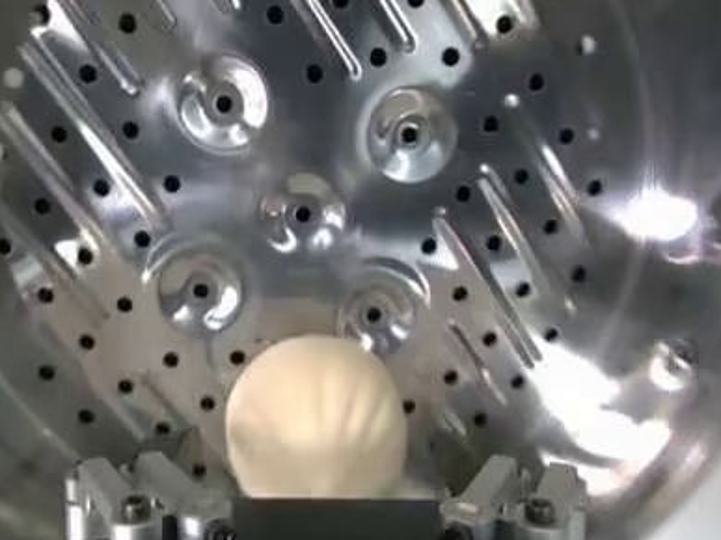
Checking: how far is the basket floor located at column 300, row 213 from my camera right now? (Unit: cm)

approx. 24.5 centimeters

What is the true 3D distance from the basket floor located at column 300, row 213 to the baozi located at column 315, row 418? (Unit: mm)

approx. 81 millimeters

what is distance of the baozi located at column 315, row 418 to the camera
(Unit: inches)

approx. 8.7 inches

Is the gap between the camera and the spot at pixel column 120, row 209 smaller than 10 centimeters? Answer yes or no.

no

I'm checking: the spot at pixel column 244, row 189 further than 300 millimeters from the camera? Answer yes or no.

no

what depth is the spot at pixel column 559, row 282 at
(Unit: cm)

approx. 26.9 centimeters

